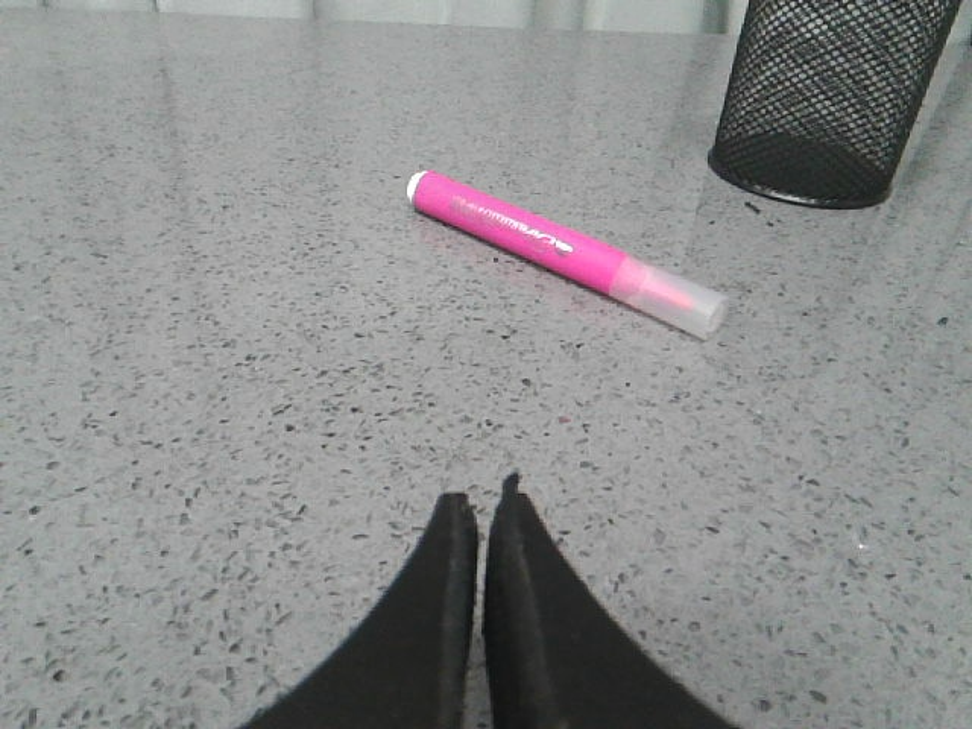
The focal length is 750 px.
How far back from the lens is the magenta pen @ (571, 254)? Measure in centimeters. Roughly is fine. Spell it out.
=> twenty-six centimetres
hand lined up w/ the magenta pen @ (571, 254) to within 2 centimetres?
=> no
